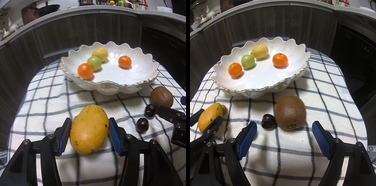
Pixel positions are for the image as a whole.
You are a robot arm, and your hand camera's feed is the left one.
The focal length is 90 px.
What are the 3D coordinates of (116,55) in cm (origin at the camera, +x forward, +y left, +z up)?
(32.7, -9.8, 15.5)

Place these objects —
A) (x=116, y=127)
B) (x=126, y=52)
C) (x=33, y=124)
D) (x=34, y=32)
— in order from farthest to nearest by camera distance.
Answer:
(x=34, y=32)
(x=126, y=52)
(x=33, y=124)
(x=116, y=127)

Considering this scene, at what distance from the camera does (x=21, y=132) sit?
0.144 m

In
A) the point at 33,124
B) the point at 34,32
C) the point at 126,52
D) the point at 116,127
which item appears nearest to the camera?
the point at 116,127

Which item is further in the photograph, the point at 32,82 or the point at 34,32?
the point at 34,32

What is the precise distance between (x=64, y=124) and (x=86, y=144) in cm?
3.4

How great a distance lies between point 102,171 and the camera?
95 mm

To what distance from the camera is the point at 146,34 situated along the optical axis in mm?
540

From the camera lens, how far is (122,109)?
0.178 meters

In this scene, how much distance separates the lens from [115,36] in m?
0.675

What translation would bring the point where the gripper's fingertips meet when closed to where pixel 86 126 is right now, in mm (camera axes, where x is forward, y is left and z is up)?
(-34, 2, 4)

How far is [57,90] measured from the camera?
238 mm

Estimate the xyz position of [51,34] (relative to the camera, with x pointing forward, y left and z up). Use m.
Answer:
(0.590, 0.361, 0.524)

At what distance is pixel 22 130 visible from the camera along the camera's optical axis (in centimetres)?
14.9

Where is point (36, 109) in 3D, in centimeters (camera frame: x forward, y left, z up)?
(19.4, 14.9, -4.2)

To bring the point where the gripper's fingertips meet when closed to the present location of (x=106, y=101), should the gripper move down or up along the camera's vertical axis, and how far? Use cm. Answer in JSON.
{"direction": "up", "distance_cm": 2.1}

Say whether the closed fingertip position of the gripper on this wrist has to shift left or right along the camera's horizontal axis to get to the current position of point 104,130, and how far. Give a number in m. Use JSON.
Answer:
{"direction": "right", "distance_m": 0.019}

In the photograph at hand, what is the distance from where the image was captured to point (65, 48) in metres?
0.715

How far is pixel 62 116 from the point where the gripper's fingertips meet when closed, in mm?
78

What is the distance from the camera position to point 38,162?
0.101 meters

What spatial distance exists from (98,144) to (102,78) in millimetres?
195

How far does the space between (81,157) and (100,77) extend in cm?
20.7

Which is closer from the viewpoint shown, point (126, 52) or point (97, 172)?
point (97, 172)

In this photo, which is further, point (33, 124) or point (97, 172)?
point (33, 124)

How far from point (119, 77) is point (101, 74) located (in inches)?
2.27

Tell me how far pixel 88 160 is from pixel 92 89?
136 millimetres

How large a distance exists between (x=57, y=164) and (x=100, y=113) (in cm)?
11.8
